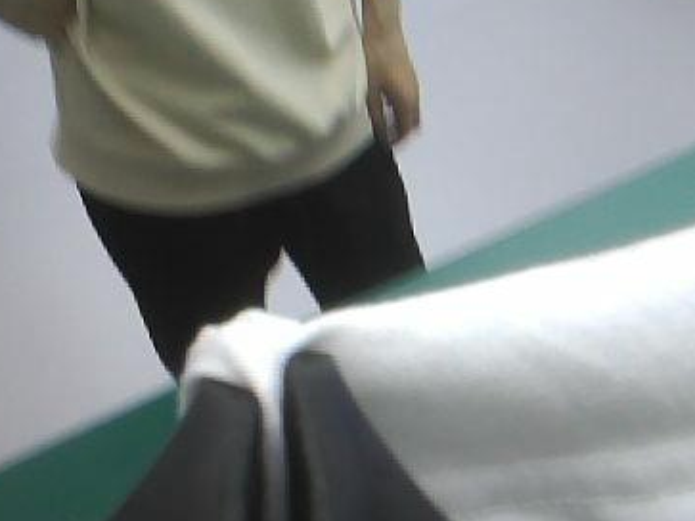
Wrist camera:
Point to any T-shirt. x=625, y=372
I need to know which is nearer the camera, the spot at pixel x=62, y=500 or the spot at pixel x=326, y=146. The spot at pixel x=62, y=500.
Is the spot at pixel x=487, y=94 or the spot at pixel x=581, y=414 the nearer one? The spot at pixel x=581, y=414.
